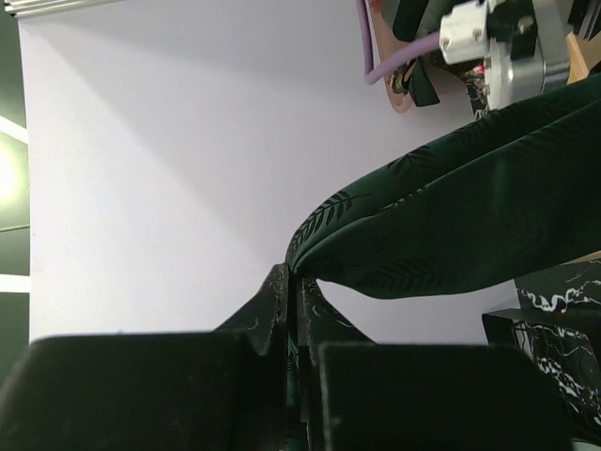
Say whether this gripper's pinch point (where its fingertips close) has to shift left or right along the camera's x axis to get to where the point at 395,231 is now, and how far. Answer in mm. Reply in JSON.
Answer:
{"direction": "right", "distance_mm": 35}

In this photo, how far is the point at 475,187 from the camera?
13.0cm

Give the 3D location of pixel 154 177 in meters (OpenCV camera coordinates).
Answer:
(-0.291, -0.102, 0.720)

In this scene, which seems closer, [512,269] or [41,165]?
[512,269]

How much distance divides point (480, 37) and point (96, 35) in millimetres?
878

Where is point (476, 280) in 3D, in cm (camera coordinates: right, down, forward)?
(6.9, 2.0, 14.3)

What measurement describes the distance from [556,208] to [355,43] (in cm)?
72.0

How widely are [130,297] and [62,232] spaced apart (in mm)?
197

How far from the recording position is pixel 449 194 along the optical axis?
0.130 metres

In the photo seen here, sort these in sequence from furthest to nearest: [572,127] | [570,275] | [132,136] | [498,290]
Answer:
[132,136] > [498,290] > [570,275] > [572,127]

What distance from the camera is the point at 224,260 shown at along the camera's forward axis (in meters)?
0.681

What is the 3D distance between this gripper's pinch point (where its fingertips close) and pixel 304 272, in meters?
0.021

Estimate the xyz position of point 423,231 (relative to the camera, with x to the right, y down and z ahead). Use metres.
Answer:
(0.044, 0.001, 0.131)

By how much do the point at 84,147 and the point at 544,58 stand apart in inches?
31.93

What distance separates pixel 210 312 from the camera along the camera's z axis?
66.6 cm

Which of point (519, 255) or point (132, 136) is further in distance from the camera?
point (132, 136)

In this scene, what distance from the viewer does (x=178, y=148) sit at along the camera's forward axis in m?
0.727

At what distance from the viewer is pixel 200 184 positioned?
71.1 cm

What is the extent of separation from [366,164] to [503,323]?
1.236ft

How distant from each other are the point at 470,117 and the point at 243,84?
459 millimetres

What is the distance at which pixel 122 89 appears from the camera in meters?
0.762

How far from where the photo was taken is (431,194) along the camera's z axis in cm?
12.8

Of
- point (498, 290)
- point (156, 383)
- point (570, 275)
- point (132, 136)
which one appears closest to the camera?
point (156, 383)

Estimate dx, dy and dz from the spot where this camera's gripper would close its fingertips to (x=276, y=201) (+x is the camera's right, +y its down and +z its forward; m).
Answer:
(-0.046, -0.071, 0.548)

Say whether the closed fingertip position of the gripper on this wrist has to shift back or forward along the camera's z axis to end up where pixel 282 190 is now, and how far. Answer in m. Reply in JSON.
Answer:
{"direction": "forward", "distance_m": 0.552}

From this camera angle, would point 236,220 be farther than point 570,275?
Yes

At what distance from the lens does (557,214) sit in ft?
0.446
